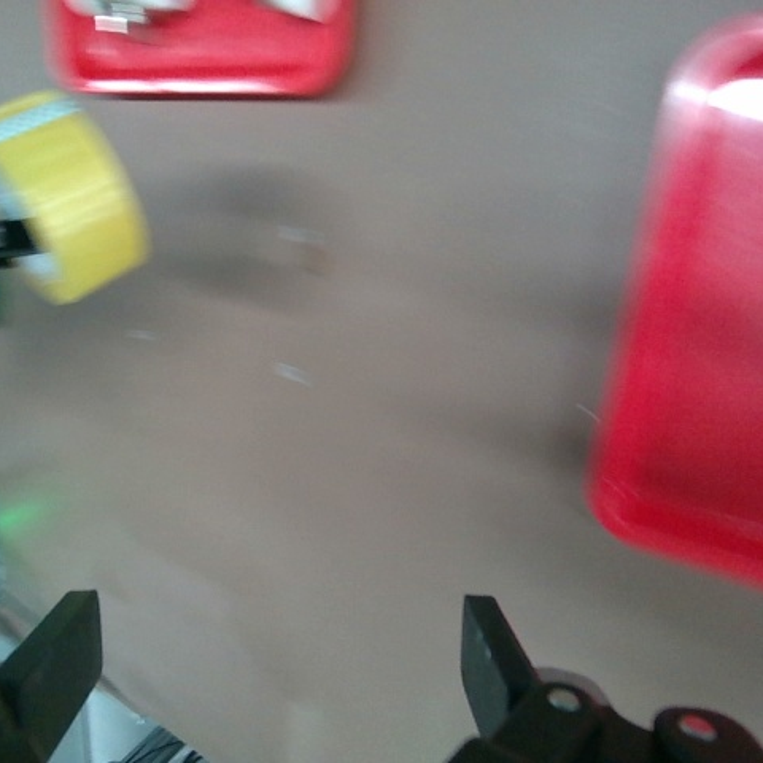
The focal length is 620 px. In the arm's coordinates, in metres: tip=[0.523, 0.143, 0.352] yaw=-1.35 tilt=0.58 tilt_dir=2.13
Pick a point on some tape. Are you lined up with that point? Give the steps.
Tape: at (43, 166)
Where the gripper would land: (560, 342)
Offset right in the picture ≈ -0.253 m
Offset up in the picture ≈ 0.124 m
Picture right, in the arm's axes = (cos(yaw), sin(yaw)) = (cos(-1.35), sin(-1.35)) = (0.219, -0.976)
Picture up, in the arm's axes = (-sin(yaw), cos(yaw)) = (0.976, 0.219)
Move = offset right × picture right + offset up × picture up = -0.253 × (0.219, -0.976) + 0.124 × (0.976, 0.219) = (0.066, 0.274) m
Goal = tip + move = (0.523, 0.143) + (0.066, 0.274) = (0.589, 0.417) m
Length of the move = √(0.066² + 0.274²) = 0.282 m
Lined up (within 0.02 m)? 0.282 ≥ 0.02, so no
